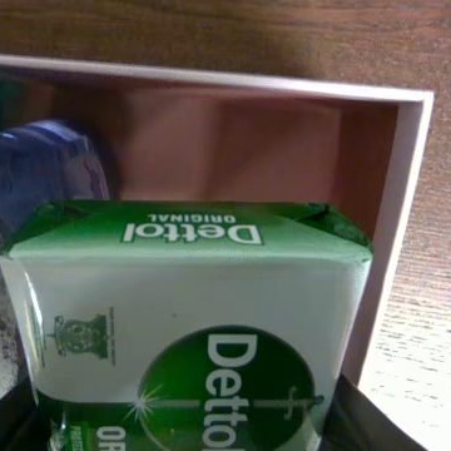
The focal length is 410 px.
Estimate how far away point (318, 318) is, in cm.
6.1
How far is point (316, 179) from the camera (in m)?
0.167
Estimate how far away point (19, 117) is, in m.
0.185
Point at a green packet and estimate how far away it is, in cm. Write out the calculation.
Pixel: (187, 301)
Edge pixels: (20, 326), (351, 326)
Span in the image = 351 - 20 = 331 px
Actual span: about 5.0 cm
Depth = focal length * actual span / span in the image = 410 * 5.0 / 331 = 6.2 cm
